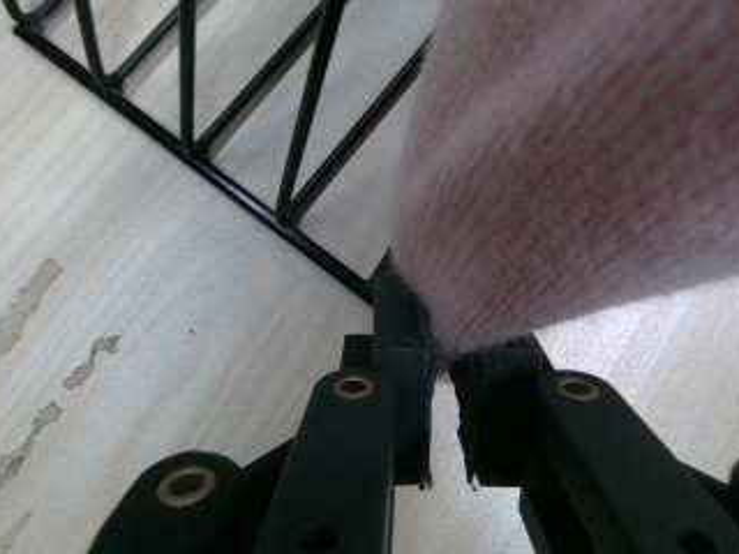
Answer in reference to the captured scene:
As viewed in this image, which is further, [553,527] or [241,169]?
[241,169]

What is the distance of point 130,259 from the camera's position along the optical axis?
0.144 metres

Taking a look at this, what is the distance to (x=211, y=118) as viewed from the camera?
0.151 m

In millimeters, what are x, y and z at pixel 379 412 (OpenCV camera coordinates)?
(2, 18, 68)

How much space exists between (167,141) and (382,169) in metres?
0.063

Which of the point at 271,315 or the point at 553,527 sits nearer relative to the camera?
the point at 553,527

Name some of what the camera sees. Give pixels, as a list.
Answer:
- cloth (640, 162)

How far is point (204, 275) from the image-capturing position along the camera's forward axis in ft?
0.470

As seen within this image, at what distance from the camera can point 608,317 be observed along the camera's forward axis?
0.470 feet

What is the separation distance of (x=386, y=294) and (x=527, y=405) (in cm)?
3.2

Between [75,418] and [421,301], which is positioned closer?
[421,301]

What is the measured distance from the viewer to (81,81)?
150 mm

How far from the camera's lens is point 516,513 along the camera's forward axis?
0.135 meters

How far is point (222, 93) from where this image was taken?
152 mm

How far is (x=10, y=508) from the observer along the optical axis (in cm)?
13.5

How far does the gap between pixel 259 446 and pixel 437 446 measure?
0.048 metres

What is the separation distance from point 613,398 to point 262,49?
0.139 metres

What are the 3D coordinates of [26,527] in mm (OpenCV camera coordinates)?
(-90, 66, 134)
